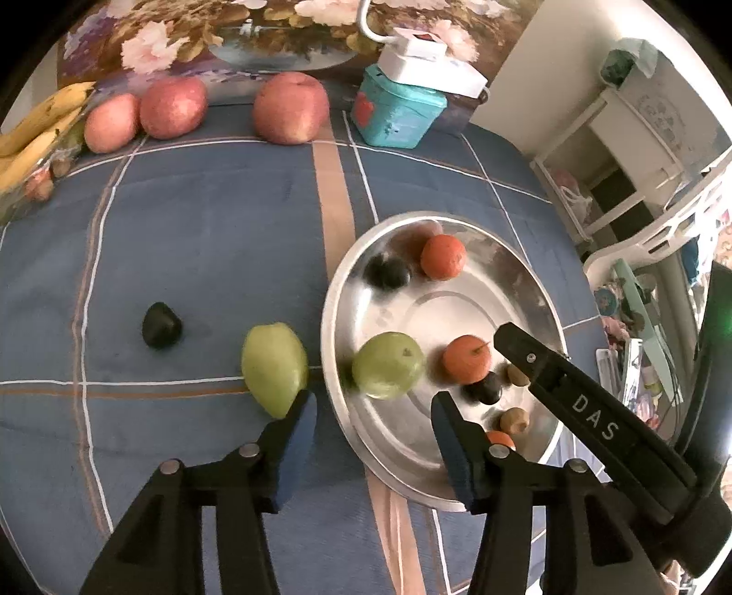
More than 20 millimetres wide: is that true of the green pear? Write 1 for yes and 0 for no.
1
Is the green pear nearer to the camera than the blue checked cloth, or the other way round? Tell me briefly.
Closer: the green pear
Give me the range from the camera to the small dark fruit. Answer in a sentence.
I'd estimate 131 millimetres.
